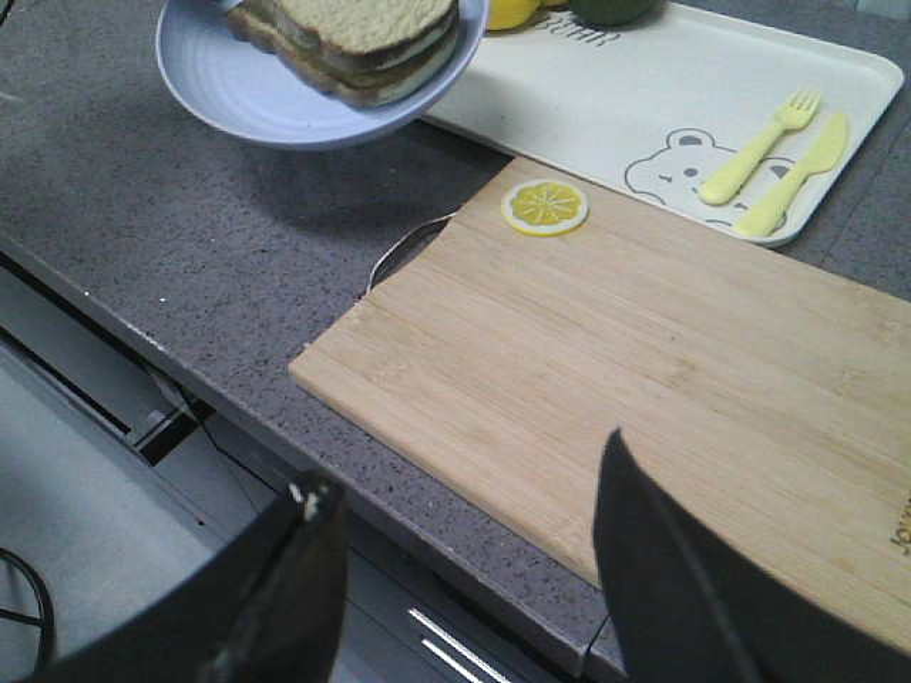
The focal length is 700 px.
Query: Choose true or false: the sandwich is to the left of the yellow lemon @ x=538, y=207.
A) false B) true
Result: B) true
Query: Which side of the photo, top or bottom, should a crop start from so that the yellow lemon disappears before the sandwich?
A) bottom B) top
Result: A) bottom
